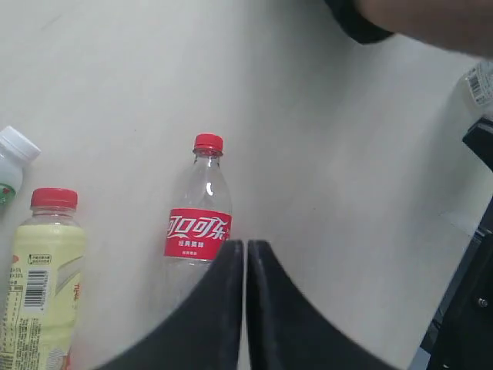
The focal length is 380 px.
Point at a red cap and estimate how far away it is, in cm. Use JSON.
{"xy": [45, 196], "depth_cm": 35.9}
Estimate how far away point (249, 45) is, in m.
0.478
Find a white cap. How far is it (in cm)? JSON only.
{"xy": [16, 142], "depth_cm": 37.1}
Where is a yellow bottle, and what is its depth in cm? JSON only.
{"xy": [38, 321], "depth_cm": 32.2}
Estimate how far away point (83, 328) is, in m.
0.380
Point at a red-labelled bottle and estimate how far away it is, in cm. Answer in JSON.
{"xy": [199, 227], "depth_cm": 35.1}
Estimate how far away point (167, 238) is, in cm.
36.7
